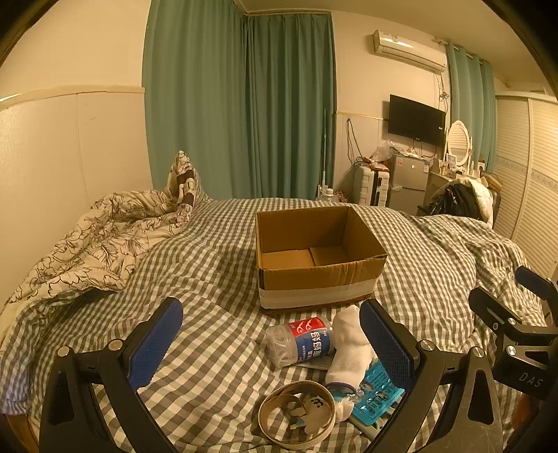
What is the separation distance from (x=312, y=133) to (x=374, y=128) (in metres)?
0.673

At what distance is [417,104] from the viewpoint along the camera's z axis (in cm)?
151.7

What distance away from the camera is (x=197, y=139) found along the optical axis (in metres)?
1.129

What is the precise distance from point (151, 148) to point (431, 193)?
7.671 feet

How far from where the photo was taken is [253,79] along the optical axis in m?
1.792

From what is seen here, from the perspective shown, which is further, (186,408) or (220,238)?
(220,238)

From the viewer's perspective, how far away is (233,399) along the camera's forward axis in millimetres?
178

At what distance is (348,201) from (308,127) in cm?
89.4

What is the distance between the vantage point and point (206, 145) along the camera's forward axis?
49.20 inches

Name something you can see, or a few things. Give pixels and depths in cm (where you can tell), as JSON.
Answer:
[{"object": "small fridge", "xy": [408, 181], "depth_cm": 165.3}, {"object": "empty open cardboard box", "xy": [316, 275], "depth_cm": 31.3}, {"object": "tape ring", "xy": [296, 415]}, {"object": "wall TV", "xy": [417, 120], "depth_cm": 160.5}, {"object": "teal blister pack", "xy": [377, 394], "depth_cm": 19.7}, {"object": "crumpled floral duvet", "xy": [101, 244], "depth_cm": 42.7}]

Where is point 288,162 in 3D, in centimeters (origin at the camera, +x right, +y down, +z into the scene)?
(19.5, -82.4, 222.6)

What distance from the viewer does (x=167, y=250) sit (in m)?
0.445

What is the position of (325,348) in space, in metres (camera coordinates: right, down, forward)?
(0.077, 0.154, 0.266)

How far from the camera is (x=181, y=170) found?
1.977 feet

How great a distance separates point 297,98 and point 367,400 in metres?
2.370

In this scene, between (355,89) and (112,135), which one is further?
(355,89)

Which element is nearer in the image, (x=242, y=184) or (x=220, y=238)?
(x=220, y=238)

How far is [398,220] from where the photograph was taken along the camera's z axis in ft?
2.033
